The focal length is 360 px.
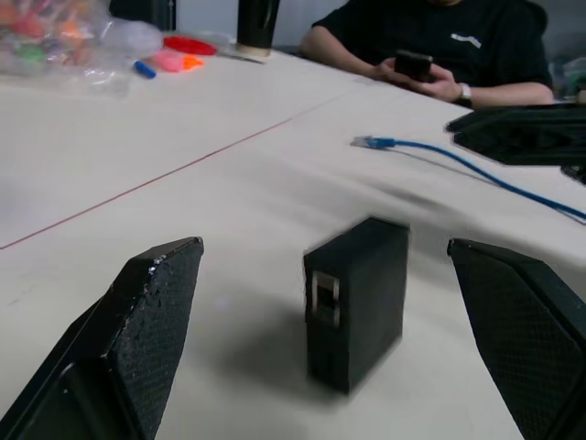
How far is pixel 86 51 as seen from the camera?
0.373 meters

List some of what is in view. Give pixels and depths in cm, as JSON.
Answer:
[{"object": "black shirt", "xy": [430, 45], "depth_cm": 90.1}, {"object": "small black box", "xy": [358, 312], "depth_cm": 12.4}]

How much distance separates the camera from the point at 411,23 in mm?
900

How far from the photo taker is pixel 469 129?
0.211 m

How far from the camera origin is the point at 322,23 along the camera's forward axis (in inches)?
37.92

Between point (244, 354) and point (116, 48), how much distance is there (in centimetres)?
40.9

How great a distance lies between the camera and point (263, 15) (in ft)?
2.015

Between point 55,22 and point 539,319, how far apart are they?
1.461ft

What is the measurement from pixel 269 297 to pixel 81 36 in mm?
368

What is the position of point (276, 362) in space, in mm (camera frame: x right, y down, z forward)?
(-6, 54, 140)

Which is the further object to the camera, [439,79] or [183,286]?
[439,79]

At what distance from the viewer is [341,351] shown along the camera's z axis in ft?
0.415

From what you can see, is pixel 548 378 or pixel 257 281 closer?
pixel 548 378

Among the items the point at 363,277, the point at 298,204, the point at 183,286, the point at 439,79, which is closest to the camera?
the point at 183,286

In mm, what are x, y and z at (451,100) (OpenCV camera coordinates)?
(331, -252, 758)

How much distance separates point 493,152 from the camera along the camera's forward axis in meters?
0.212

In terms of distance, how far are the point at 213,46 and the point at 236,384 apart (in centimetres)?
64.0

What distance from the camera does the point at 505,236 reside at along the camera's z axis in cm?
25.4
